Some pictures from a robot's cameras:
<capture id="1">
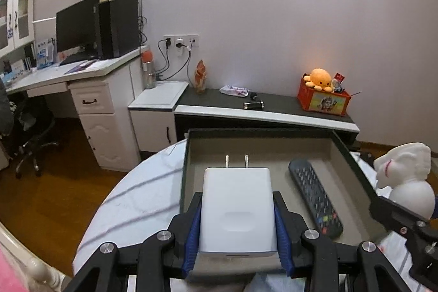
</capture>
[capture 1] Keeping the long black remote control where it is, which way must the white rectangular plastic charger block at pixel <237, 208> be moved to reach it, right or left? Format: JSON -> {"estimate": "right"}
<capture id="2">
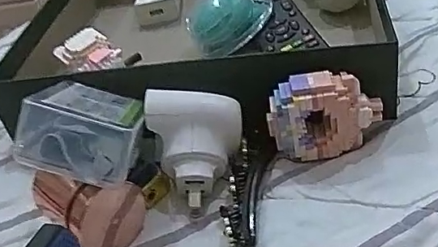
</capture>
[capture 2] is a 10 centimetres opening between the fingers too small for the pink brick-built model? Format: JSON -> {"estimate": false}
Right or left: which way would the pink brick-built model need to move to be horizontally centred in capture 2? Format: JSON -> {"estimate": "left"}
